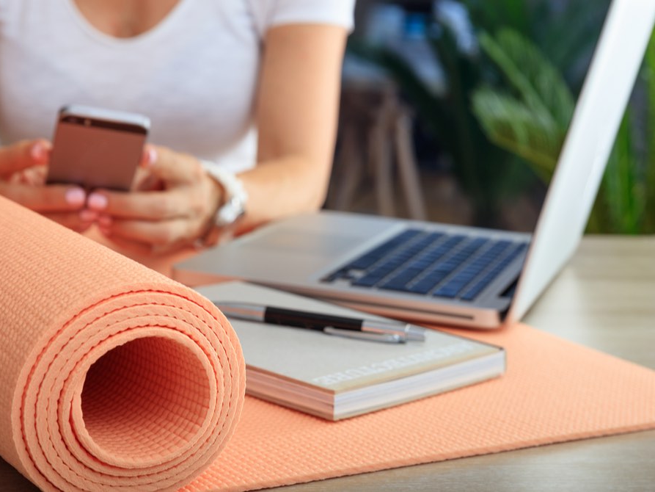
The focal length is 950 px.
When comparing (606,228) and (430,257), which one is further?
(606,228)

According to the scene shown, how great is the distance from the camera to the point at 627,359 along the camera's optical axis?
0.70m

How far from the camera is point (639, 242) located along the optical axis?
3.76ft

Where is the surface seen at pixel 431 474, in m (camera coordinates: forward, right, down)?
(0.49, 0.05, 0.12)

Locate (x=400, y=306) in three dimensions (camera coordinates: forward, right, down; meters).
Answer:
(0.73, 0.06, 0.05)

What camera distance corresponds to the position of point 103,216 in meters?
0.89

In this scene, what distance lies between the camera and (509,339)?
71cm

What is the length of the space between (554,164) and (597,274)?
186cm

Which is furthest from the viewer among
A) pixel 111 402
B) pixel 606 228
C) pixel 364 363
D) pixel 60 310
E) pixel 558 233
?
pixel 606 228

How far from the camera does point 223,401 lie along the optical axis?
438 mm

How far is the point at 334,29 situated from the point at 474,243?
1.55ft

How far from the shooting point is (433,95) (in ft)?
13.1

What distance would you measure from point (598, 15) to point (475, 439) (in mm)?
3611

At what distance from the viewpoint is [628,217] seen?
278 cm

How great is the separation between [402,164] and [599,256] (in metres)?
3.64

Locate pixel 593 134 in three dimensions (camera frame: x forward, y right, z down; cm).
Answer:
(74, 21, -9)

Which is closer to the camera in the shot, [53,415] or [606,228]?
[53,415]

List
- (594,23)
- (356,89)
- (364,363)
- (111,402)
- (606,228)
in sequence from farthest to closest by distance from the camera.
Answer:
(356,89) > (594,23) > (606,228) > (364,363) > (111,402)

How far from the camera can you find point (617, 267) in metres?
1.01

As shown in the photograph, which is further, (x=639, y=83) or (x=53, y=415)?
(x=639, y=83)

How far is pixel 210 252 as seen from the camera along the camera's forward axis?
0.86m

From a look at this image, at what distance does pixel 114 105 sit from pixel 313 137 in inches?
11.3

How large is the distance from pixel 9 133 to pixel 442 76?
113 inches
